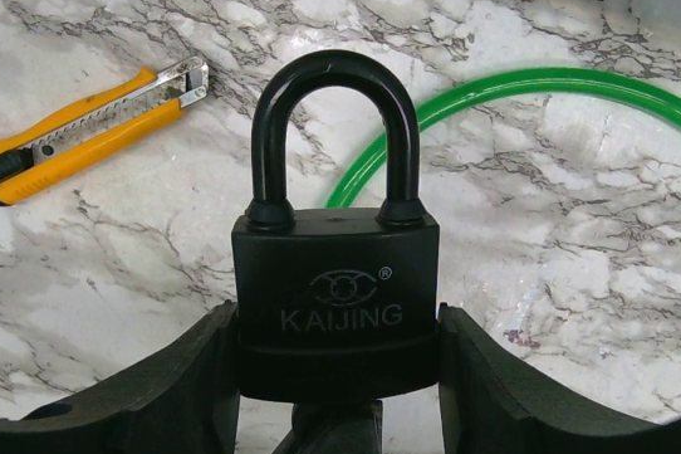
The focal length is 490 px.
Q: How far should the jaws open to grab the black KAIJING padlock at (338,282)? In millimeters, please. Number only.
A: 51
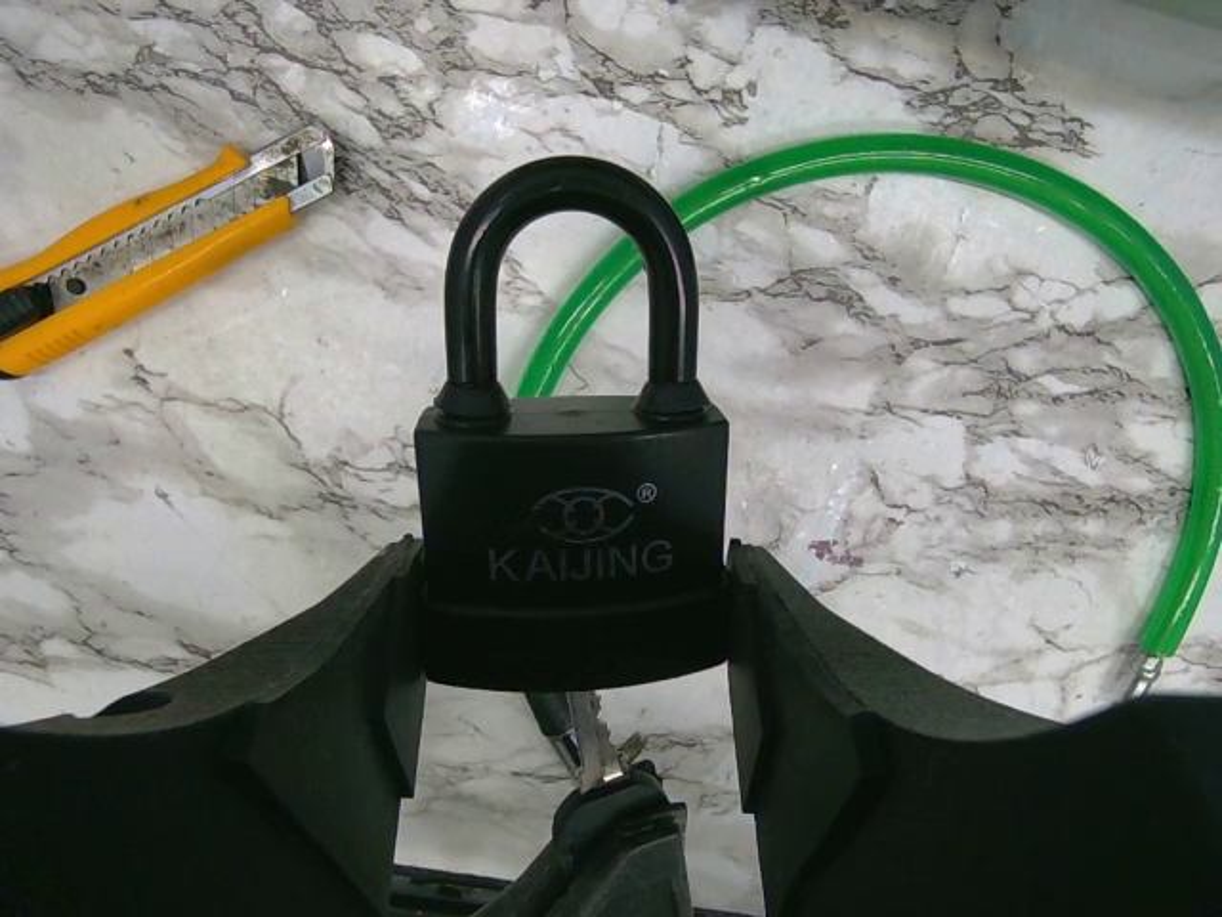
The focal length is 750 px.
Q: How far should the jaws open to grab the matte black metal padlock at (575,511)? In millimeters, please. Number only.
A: 52
